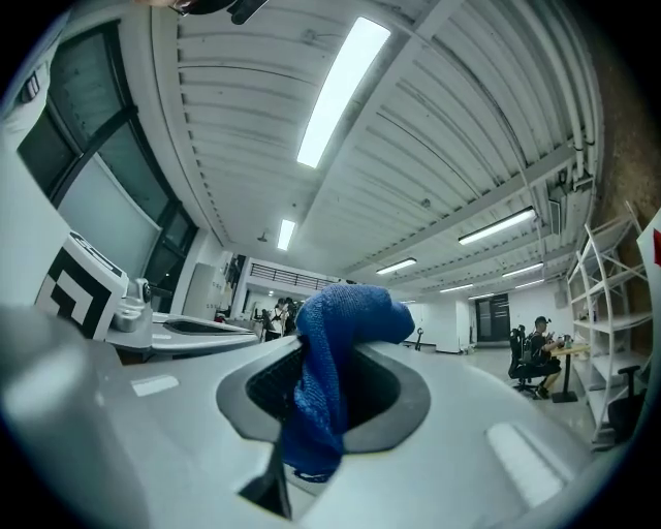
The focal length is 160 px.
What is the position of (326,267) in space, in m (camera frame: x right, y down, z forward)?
(-0.092, 0.230, 4.387)

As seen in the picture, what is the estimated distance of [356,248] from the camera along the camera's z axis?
335.1cm

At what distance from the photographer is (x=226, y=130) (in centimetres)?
113.0

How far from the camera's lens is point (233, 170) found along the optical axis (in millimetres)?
1646

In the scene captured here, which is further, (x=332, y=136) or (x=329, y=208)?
(x=329, y=208)

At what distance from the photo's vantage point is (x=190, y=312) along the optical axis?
2108 mm

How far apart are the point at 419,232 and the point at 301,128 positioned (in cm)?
232.8

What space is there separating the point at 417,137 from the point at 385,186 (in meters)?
0.673

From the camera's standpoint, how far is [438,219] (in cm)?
206.4

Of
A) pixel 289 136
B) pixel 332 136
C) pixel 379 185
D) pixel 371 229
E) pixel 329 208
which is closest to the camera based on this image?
pixel 332 136

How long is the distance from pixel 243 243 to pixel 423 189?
4.122 metres

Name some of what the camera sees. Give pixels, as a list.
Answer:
- cloth (333, 351)

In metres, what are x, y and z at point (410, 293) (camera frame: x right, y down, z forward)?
(2.792, 1.215, 4.958)

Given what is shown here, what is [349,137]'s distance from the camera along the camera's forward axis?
3.511 feet

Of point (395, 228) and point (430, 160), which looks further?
point (395, 228)

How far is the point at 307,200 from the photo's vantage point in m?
2.128

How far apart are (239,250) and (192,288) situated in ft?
5.711

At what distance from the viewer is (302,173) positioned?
1.665m
